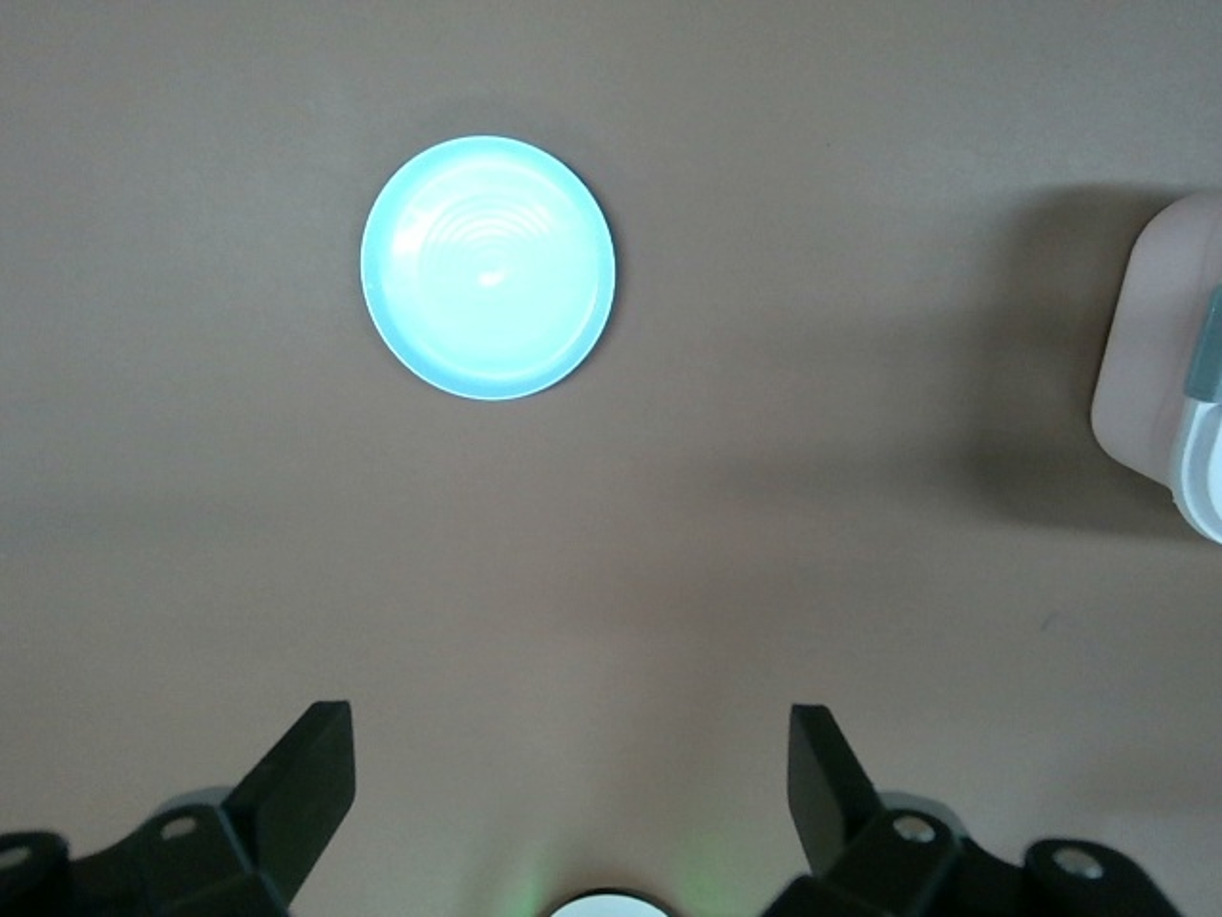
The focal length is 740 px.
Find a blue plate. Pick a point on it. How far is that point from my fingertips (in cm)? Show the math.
Where the fingertips would meet: at (570, 746), depth ~ 16.4 cm
Blue plate: at (485, 247), depth ~ 54.6 cm
Forward = object depth - fingertip depth = 54.6 - 16.4 = 38.2 cm
Right of the fingertips ~ -8.6 cm
Down from the fingertips ~ -22.4 cm
Total distance = sqrt(forward**2 + right**2 + down**2) = sqrt(38.2**2 + (-8.6)**2 + (-22.4)**2) = 45.1 cm
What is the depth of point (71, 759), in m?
0.680
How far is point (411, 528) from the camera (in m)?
0.610
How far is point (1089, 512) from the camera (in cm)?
58.2
